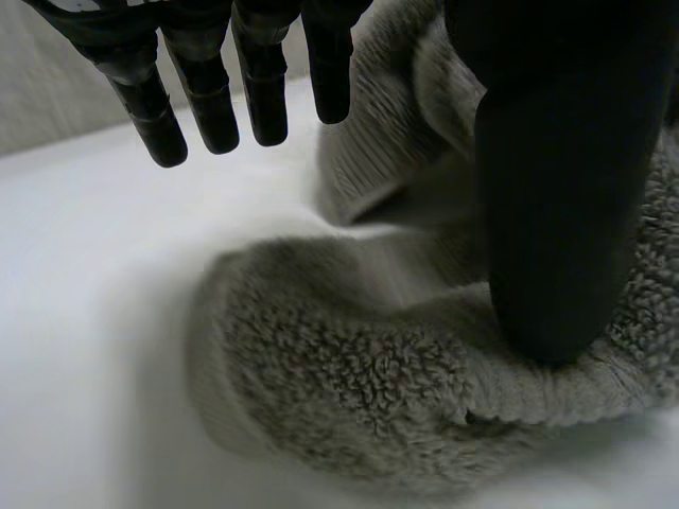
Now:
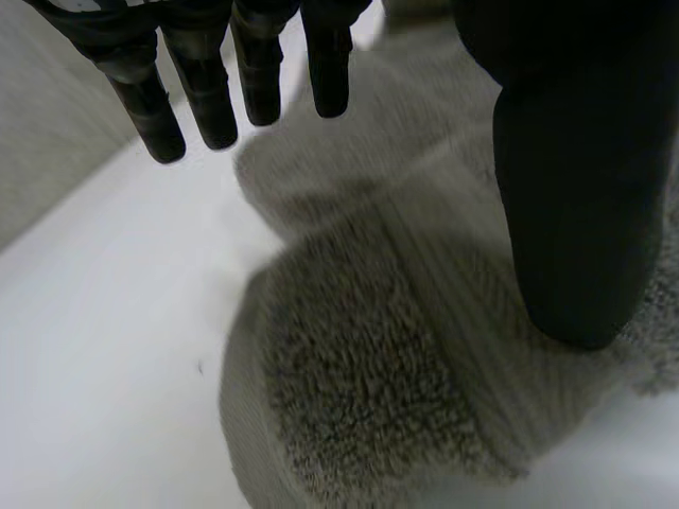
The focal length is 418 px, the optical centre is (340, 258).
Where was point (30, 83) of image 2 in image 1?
out of view
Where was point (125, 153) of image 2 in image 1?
[62, 145]
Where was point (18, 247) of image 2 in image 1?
out of view
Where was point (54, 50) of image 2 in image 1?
[29, 20]
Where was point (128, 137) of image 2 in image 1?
[75, 131]
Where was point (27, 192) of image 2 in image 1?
out of view
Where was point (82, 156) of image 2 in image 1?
[11, 130]
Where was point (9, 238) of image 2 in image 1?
out of view
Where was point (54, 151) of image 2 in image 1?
out of view
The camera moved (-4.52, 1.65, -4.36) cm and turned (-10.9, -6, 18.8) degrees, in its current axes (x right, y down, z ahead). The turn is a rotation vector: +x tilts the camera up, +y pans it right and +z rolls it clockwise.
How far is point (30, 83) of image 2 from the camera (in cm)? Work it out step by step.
In image 1: out of view, so can't triangulate
Depth ≈ 53.9 cm
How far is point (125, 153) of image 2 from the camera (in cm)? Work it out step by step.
In image 1: (62, 145)
Lens distortion: small
With the camera's turn undone = (62, 145) rotated by (10.9, 6, -18.8) degrees = (76, 157)
Parallax in x = 76 − 125 = -49 px
Pixels from centre = 76 − 340 = -264 px
Depth = (focal length × move right − pixels from centre × move ahead) ÷ parallax = (418 × (-4.52) − (-264) × (-4.36)) ÷ (-49) = (-1889.36 − 1151.04) ÷ (-49) = -3040.4 ÷ (-49) = 62.0 cm
